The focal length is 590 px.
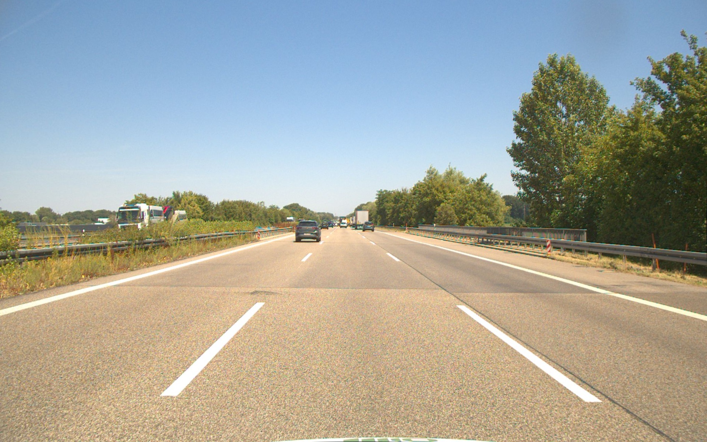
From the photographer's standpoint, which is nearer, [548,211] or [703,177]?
[703,177]

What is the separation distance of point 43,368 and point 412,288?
8952mm

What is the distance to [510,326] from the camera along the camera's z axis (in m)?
9.11

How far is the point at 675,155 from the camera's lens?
2124 cm

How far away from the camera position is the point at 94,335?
782 centimetres

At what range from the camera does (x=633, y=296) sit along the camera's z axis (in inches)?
502

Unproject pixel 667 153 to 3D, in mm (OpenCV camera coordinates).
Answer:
(11620, -2279, 22384)

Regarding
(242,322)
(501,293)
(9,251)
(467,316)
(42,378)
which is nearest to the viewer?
(42,378)

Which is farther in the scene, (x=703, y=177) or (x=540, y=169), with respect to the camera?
(x=540, y=169)

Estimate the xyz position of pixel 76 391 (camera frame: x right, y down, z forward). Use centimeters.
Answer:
(-255, 150, 535)

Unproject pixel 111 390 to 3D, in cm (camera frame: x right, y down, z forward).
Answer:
(-224, 150, 537)

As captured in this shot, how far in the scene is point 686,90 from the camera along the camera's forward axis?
62.4ft

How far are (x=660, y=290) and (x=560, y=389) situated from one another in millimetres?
9916

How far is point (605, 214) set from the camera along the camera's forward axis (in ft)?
96.7

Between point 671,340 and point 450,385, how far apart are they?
402cm

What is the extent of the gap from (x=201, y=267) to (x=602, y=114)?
23.7 meters

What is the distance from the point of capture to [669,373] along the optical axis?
6.21 meters

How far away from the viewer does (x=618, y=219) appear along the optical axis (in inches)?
1071

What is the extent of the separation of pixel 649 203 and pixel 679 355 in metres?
19.4

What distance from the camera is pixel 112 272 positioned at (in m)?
16.7

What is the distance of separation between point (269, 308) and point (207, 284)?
14.7 feet

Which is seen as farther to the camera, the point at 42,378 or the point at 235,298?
the point at 235,298

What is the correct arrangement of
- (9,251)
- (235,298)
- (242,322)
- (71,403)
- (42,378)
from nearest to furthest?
1. (71,403)
2. (42,378)
3. (242,322)
4. (235,298)
5. (9,251)
